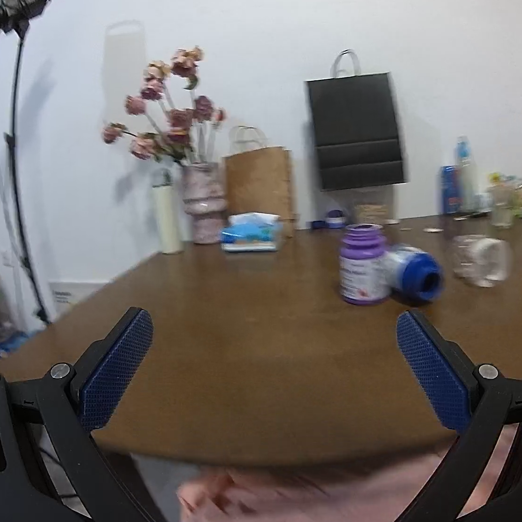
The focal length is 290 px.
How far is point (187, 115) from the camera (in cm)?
71.3
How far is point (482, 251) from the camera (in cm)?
32.5
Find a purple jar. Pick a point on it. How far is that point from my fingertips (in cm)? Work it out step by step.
Where the fingertips would meet: pixel (272, 300), depth ≈ 13.1 cm
Purple jar: pixel (363, 273), depth ≈ 35.3 cm
Forward = object depth - fingertip depth = 35.3 - 13.1 = 22.2 cm
Right of the fingertips ≈ 11.5 cm
Down from the fingertips ≈ 2.7 cm
Straight-line distance = √(forward² + right² + down²) = √(22.2² + 11.5² + 2.7²) = 25.1 cm
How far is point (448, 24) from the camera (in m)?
0.76
